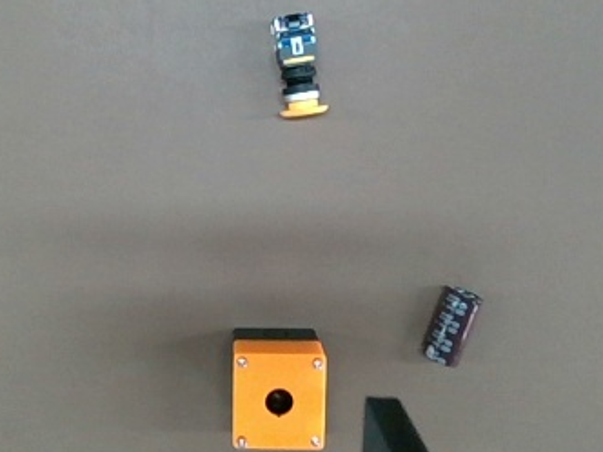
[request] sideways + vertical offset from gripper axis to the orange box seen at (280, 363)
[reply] Move 3 in to the right and 6 in down.
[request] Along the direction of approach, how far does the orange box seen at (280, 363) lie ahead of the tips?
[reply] Around 15 in to go.
